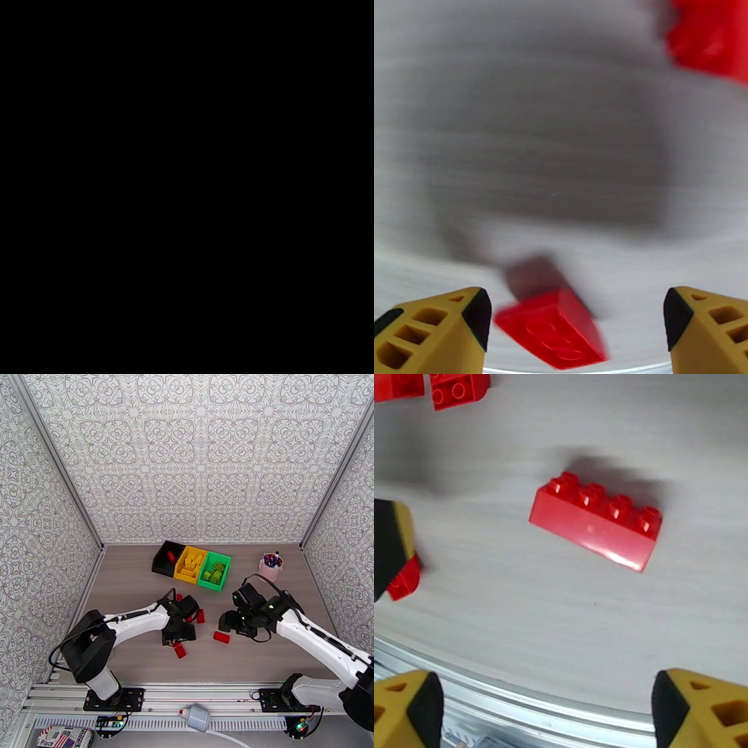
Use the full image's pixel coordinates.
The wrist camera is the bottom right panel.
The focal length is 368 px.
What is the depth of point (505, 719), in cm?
29.7
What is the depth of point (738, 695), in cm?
6.8
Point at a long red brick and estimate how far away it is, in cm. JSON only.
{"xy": [595, 521], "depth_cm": 17.2}
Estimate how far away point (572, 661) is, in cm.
24.3
